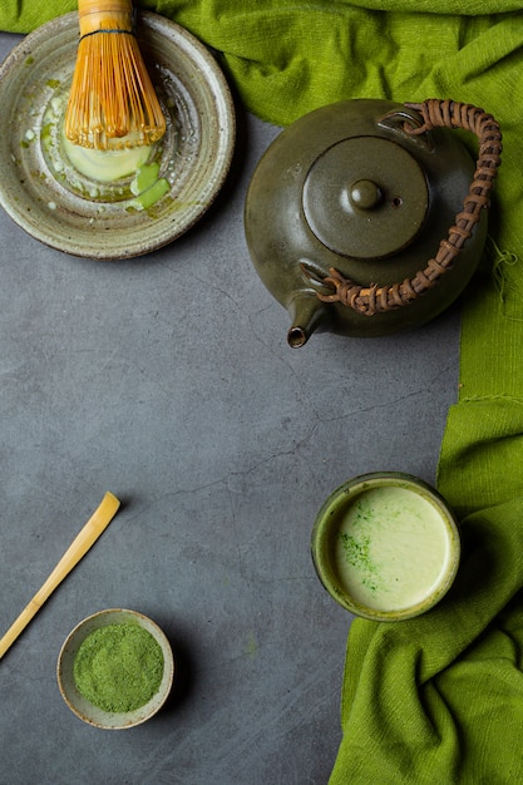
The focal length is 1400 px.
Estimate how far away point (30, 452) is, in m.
0.941
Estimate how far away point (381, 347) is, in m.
0.938
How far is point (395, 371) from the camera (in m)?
0.938
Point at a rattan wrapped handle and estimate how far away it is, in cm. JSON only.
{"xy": [462, 220], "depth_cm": 78.1}
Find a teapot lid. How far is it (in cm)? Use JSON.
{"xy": [365, 197], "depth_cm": 79.2}
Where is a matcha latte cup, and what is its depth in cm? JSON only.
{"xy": [385, 546], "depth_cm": 86.2}
